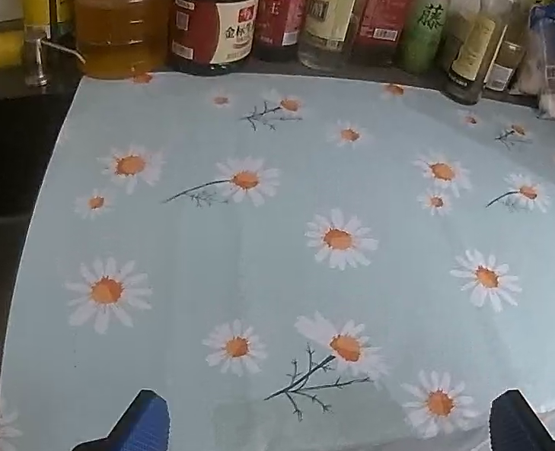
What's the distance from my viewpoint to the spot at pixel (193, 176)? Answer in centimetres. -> 41.2
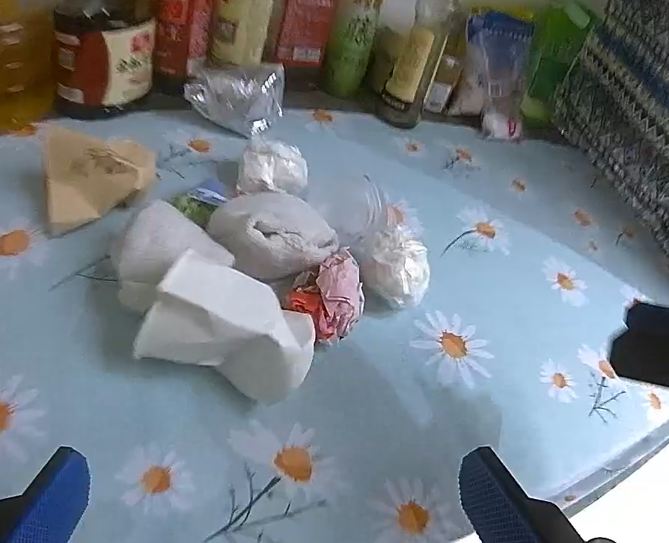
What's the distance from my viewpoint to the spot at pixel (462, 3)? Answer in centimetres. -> 53.6
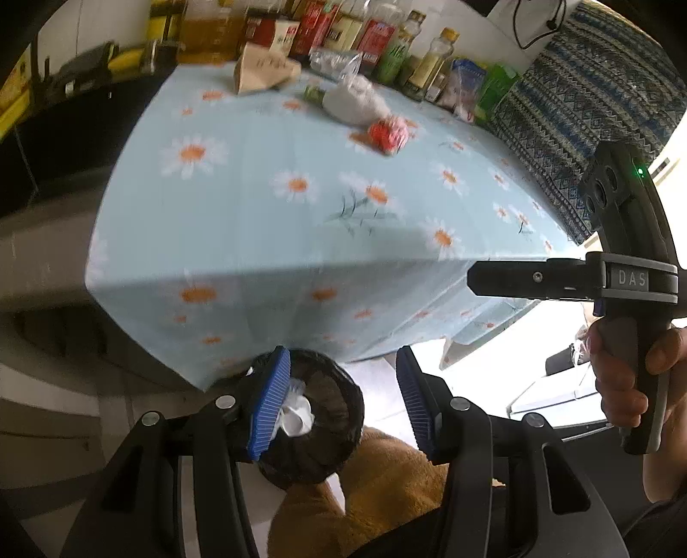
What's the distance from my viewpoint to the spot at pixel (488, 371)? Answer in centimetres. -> 129.0
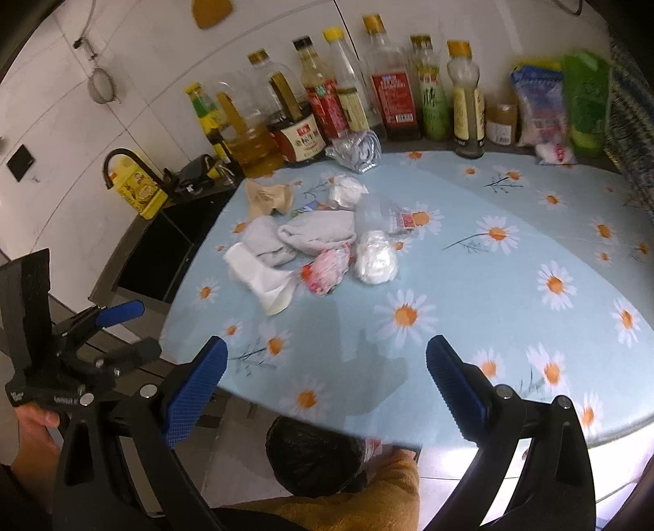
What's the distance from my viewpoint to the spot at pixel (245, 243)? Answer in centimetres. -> 31.0
